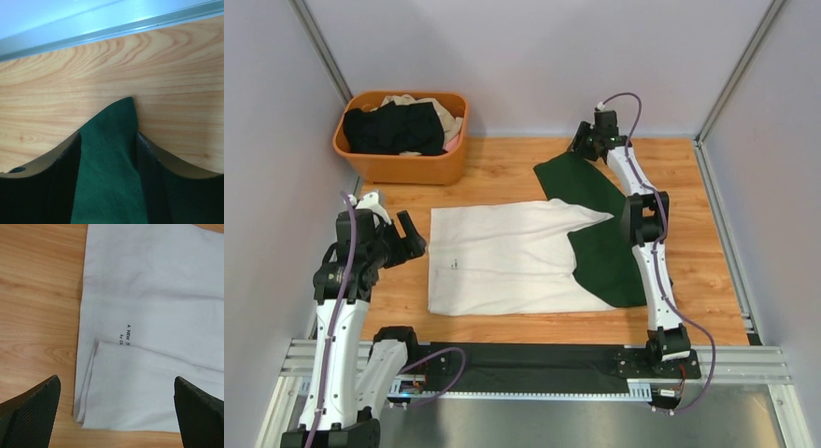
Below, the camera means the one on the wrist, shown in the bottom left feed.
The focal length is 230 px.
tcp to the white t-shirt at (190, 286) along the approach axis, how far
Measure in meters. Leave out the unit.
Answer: 0.249
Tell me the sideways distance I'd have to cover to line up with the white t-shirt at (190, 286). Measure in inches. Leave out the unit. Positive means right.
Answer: 4.7
